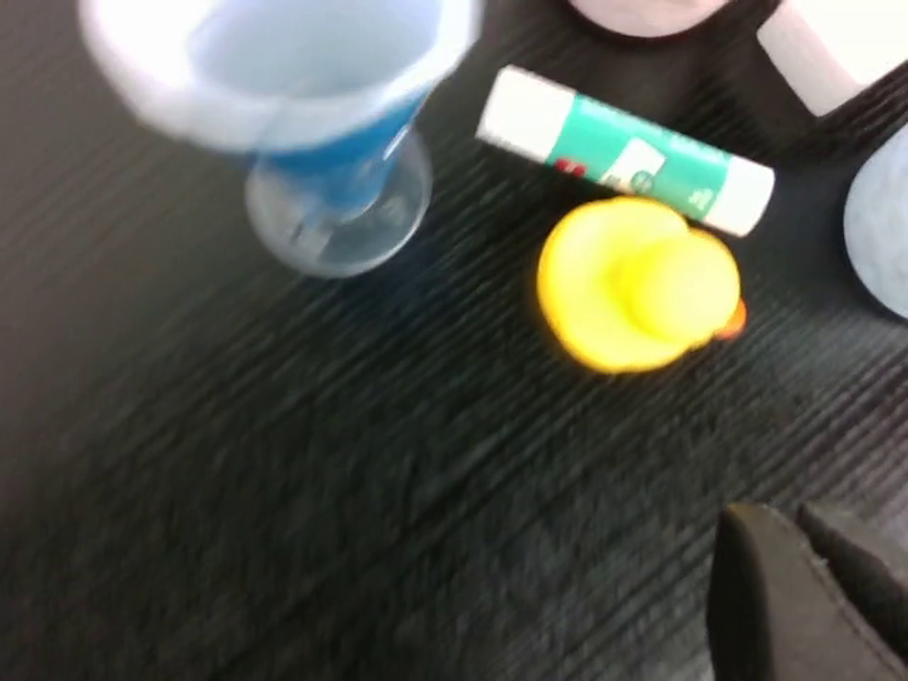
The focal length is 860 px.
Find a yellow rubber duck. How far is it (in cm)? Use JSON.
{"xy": [639, 287], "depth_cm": 21.7}
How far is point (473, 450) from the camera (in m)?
0.247
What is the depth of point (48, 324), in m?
0.248
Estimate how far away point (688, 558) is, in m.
0.245
